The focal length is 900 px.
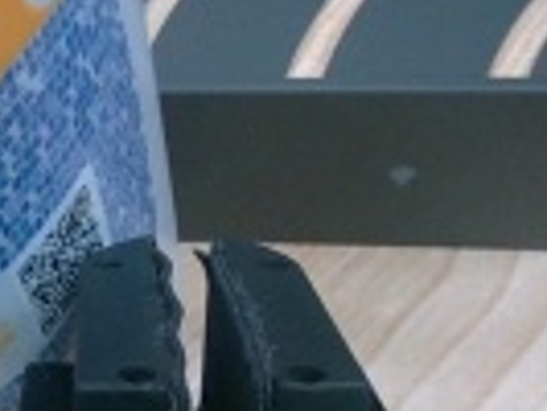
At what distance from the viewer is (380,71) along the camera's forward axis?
20.5 centimetres

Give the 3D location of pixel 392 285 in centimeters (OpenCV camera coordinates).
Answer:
(2.1, 1.5, 17.2)

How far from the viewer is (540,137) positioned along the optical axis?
6.03 inches

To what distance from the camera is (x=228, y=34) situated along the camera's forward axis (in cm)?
21.4

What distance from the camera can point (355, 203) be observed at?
16.8 cm

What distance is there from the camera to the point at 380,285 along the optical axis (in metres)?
0.17

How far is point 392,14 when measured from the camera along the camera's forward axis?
21.6 cm

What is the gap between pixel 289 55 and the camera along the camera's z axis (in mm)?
209

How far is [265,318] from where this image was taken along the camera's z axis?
0.294 feet

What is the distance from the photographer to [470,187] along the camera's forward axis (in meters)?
0.16

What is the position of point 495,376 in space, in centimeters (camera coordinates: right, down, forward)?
(3.7, 3.0, 16.1)

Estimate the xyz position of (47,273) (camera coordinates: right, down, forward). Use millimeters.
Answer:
(-24, 7, 91)
